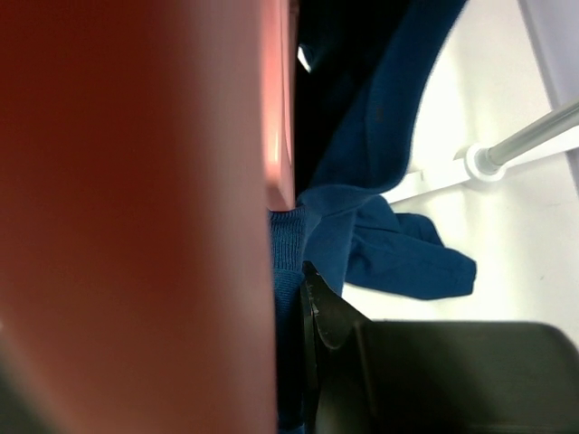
From where the picture was taken, pixel (453, 178) is about 17.5 inches away.
Out of pixel (563, 41) and pixel (576, 98), the one further from the camera is pixel (563, 41).
Going straight from pixel (563, 41) to pixel (453, 178) covers 11.5 inches.
